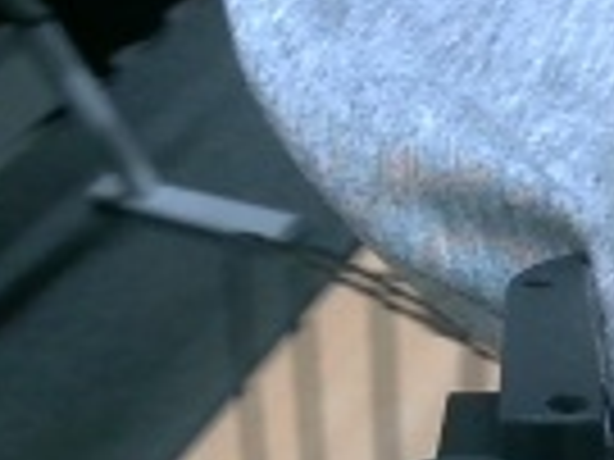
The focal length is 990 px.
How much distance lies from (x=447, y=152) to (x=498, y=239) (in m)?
0.013

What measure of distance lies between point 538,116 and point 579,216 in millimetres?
21

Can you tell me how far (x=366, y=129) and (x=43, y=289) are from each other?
1859 mm

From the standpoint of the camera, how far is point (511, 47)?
13.9cm

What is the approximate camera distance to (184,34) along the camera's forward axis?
99.14 inches

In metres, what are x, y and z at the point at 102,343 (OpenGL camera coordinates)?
(-0.322, -0.191, -1.744)

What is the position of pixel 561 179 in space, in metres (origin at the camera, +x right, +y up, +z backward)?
(0.031, 0.006, -0.119)

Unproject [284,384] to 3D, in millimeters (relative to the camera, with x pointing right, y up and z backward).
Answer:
(-11, -81, -535)

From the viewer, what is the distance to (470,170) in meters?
0.124

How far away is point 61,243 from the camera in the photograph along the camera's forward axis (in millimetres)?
2026

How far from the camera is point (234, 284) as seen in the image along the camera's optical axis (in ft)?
5.677

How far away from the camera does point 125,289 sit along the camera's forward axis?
1839mm

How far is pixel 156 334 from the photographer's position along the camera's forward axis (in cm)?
171.0

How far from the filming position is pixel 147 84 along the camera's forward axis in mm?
2375

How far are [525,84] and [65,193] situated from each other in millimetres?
2093

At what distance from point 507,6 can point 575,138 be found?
0.028m

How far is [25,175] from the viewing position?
2286 mm

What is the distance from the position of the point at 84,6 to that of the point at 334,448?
201.0cm
